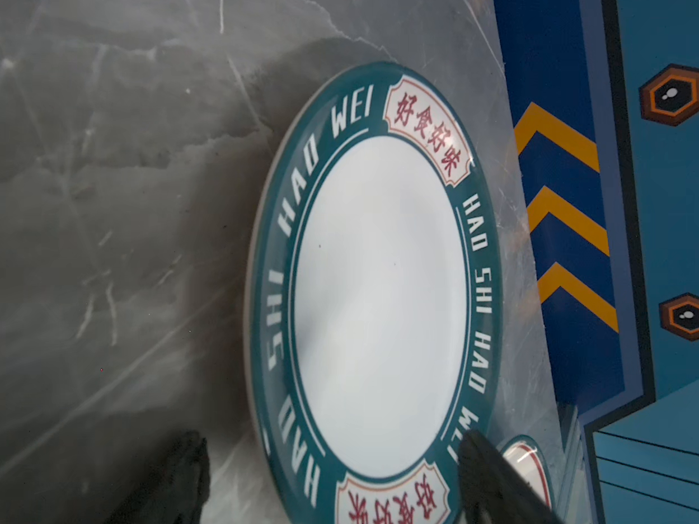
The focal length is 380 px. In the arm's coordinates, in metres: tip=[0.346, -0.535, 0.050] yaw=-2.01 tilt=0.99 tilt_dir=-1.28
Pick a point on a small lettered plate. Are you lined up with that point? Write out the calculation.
Small lettered plate: at (373, 288)
Spot straight below the gripper: (289, 441)
Error right in the image: about 0.056 m
Error up in the image: about 0.038 m
Image right, in the arm's axes = (cos(yaw), sin(yaw)) = (cos(-2.01), sin(-2.01)) = (-0.425, -0.905)
Image up, in the arm's axes = (-sin(yaw), cos(yaw)) = (0.905, -0.425)
Move = error right * image right + error up * image up = 0.056 * (-0.425, -0.905) + 0.038 * (0.905, -0.425) = (0.011, -0.067) m
New position = tip + move = (0.346, -0.535) + (0.011, -0.067) = (0.357, -0.602) m
Distance to move = sqrt(0.011^2 + (-0.067)^2) = 0.068 m
Lined up (within 0.02 m)? 0.068 >= 0.02, so no
